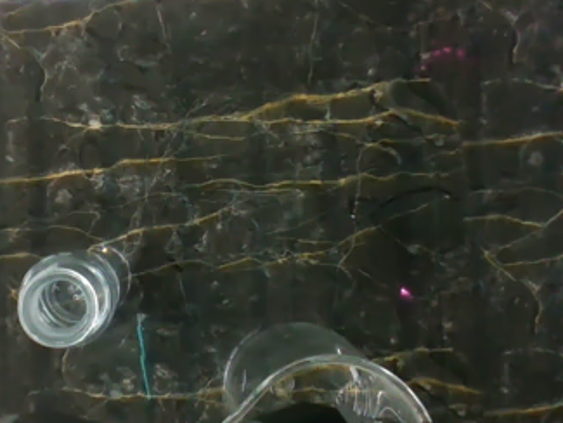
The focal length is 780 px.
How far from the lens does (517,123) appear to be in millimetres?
444

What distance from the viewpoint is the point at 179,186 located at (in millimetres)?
420

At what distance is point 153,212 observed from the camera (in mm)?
418

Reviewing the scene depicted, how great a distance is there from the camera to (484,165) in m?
0.442

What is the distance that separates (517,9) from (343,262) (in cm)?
16.7

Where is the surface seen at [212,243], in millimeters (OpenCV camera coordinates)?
(-37, 17, 423)

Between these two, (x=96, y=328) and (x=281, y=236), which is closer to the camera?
(x=96, y=328)

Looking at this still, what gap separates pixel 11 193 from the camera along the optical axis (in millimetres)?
408

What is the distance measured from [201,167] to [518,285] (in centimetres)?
18.4

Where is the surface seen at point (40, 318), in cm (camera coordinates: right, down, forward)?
(-10.8, 4.8, 34.4)

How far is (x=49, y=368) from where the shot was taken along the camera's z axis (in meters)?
0.412

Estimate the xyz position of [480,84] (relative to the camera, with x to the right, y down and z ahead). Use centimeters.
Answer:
(10.7, -6.9, 44.1)

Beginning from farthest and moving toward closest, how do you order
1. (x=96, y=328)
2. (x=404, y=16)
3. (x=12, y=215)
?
1. (x=404, y=16)
2. (x=12, y=215)
3. (x=96, y=328)

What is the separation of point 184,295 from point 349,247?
93 mm

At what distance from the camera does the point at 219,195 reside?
1.387ft

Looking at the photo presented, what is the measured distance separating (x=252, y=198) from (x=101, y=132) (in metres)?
0.089

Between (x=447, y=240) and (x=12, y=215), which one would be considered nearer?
(x=12, y=215)

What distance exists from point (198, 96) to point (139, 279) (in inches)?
4.12

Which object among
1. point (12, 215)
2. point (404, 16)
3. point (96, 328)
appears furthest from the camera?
point (404, 16)

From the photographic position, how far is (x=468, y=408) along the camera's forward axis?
17.45 inches

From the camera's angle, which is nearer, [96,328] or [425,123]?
[96,328]

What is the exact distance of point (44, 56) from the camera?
40.9cm

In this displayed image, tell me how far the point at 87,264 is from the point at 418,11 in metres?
0.225
